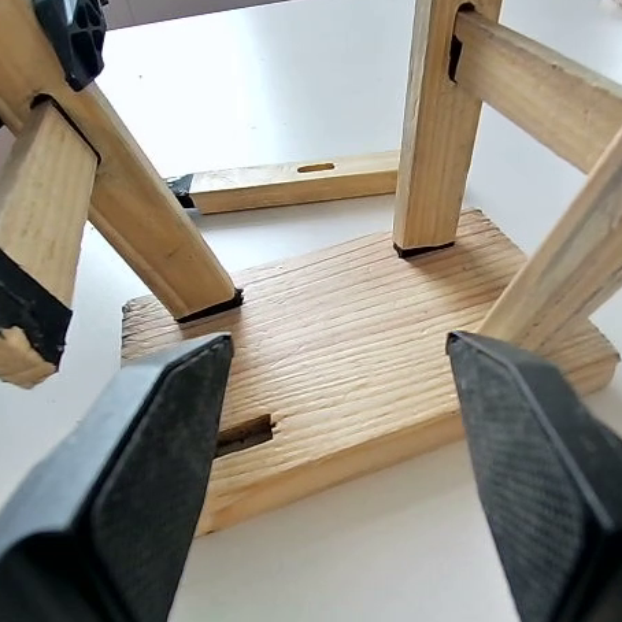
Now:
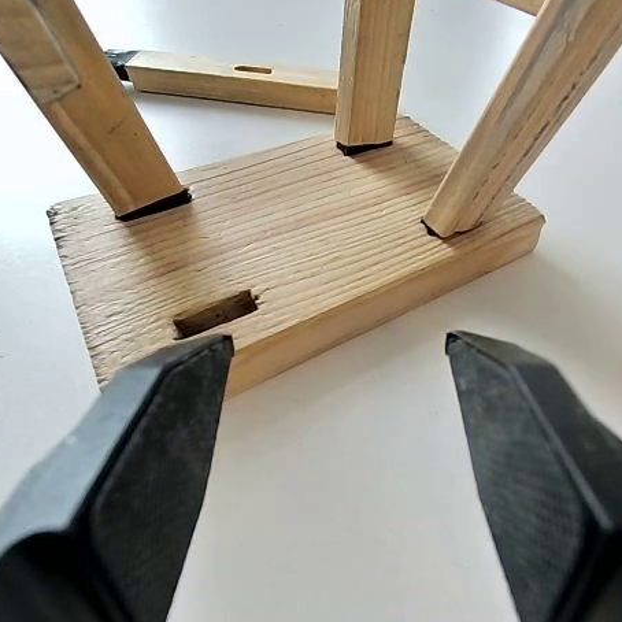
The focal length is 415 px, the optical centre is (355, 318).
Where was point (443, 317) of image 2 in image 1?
hidden
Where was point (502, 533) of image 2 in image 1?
on the gripper
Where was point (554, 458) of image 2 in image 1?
on the gripper
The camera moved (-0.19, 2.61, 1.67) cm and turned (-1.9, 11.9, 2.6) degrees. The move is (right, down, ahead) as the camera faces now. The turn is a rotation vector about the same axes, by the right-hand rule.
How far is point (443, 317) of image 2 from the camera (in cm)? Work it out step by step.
Match in image 1: hidden, so can't triangulate
Estimated depth: about 20.3 cm
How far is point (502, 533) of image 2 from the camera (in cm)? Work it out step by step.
Match in image 1: it moves with the camera, so can't triangulate
Estimated depth: about 7.5 cm
